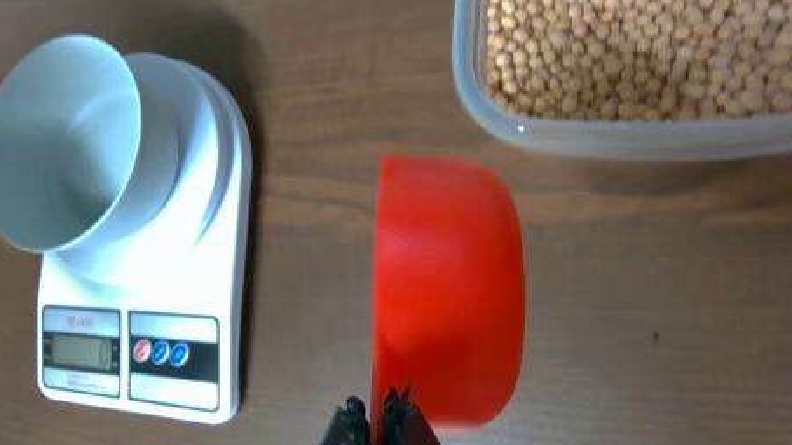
Of the bowl and the display, the one sitting further away is the display.
The breadth of the red plastic scoop is about 3.0cm.
In real life, the red plastic scoop is about 5.5cm long.
The actual distance between the display located at (81, 351) and the bowl located at (702, 140) is close to 35.7cm.
